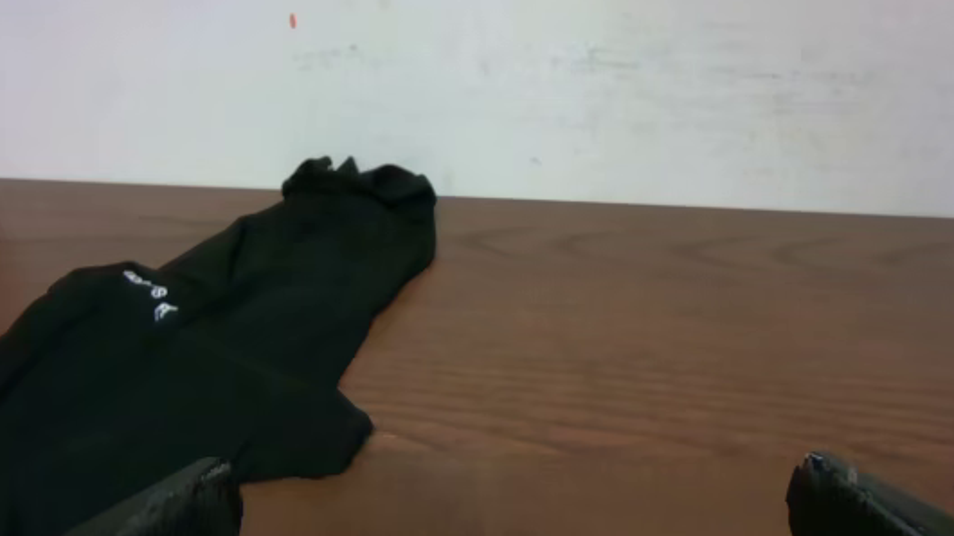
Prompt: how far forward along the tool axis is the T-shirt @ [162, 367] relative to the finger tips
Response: Approximately 21.2 centimetres.

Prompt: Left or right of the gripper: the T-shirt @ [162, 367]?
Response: Left.

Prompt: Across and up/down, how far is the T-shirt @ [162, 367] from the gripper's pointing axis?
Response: Left 20.8 centimetres / down 12.5 centimetres.

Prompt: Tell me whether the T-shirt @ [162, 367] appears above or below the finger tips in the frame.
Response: Above.

